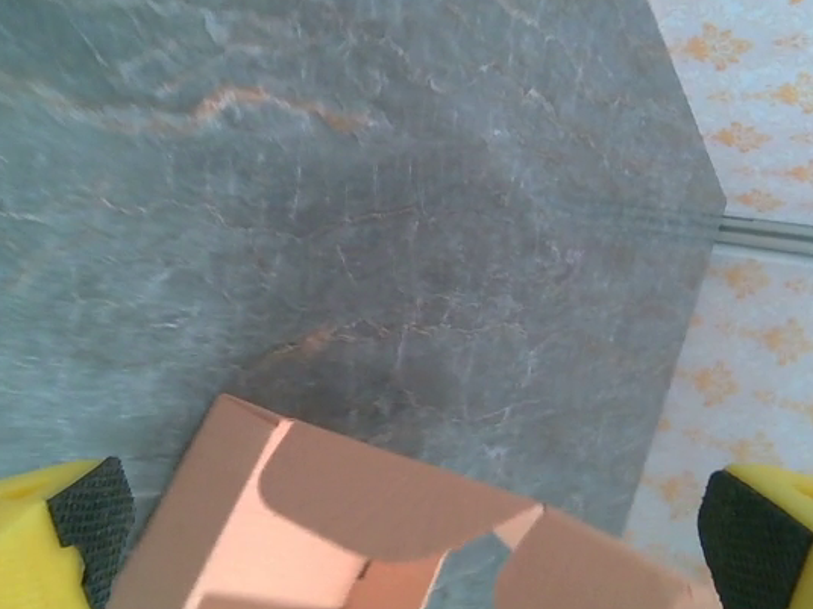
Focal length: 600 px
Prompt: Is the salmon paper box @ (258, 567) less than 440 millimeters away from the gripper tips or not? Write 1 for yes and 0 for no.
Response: 1

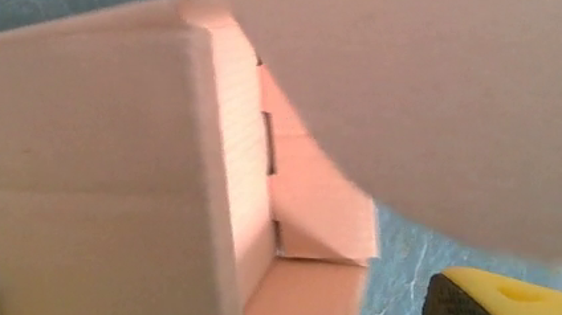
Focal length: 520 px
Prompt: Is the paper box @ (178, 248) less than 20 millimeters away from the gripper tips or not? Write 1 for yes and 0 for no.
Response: 0

